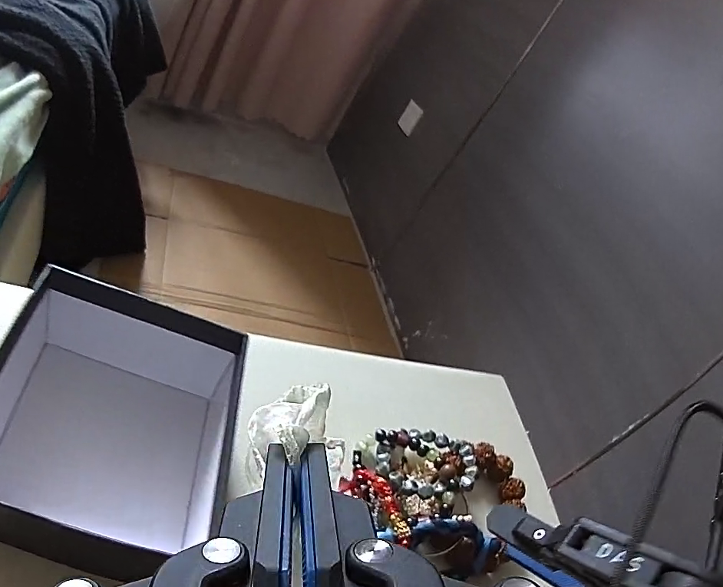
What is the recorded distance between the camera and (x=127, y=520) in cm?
17.0

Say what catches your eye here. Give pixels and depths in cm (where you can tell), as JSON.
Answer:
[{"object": "open black box", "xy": [105, 423], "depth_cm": 19.8}, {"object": "dark wall", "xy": [635, 146], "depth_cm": 67.1}, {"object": "crumpled clear plastic bag", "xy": [289, 419]}, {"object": "black garment", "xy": [74, 70], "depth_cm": 46.5}]

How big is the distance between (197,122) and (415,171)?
72.6 centimetres

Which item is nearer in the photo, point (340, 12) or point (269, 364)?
point (269, 364)

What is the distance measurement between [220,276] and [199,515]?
843 mm

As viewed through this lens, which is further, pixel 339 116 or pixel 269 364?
pixel 339 116

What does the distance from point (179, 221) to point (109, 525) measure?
964 millimetres

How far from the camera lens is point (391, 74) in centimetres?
140.6

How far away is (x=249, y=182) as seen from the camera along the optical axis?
51.40 inches

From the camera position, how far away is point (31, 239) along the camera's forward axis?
530 mm

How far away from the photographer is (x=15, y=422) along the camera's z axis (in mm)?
171

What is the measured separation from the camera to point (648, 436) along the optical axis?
564 mm

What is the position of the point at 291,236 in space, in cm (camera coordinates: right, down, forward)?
(-17.9, -14.8, 121.1)

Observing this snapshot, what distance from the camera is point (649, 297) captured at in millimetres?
615

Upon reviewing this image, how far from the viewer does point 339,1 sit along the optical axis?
126.6cm

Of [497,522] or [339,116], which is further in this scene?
[339,116]

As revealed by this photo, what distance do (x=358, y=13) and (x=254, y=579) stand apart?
1537 millimetres

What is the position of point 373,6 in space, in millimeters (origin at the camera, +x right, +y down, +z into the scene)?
(68, -897, 1284)
